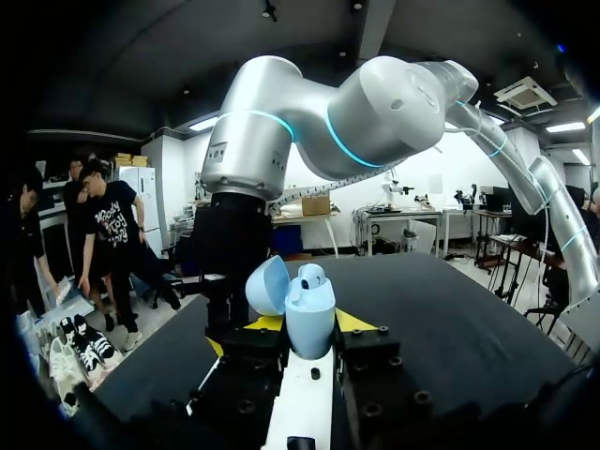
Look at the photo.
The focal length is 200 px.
(1) How far is pixel column 154, row 201 from where the picture was taken? (in cm) Spell it out.
Solution: two hundred fifty-three centimetres
(2) Looking at this photo, what's the depth of pixel column 444, row 235? (in cm) Spell it out.
Solution: two hundred fifty-nine centimetres
(3) From where the camera stands, is pixel column 327, row 223 or pixel column 266, row 269 closer?
Solution: pixel column 266, row 269
(4) Please tell me the depth of pixel column 174, row 202 as seen from the camera. (in cm) Spell it out.
Solution: two hundred ninety-three centimetres
(5) Let me know the depth of pixel column 188, row 188. (in cm) Spell it out.
Solution: three hundred nineteen centimetres
(6) What distance separates pixel column 400, row 230 from the camera? (in cm) Spell it out.
Solution: two hundred ninety-nine centimetres
(7) distance pixel column 400, row 230 and pixel column 327, row 223
(in cm) Spell it out.
Solution: one hundred twenty-five centimetres
(8) How distant is pixel column 266, row 269 from pixel column 174, row 202? (in cm) Spell it out.
Solution: three hundred eighty-three centimetres
